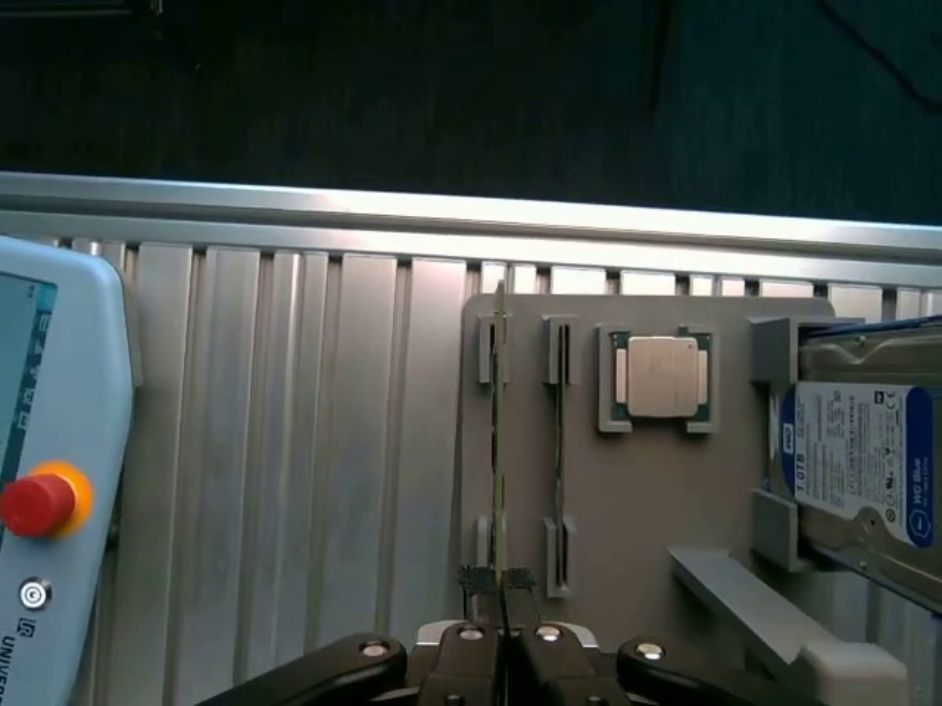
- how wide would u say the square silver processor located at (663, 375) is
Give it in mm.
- 39 millimetres.
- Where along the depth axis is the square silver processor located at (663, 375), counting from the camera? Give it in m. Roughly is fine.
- 0.31 metres.
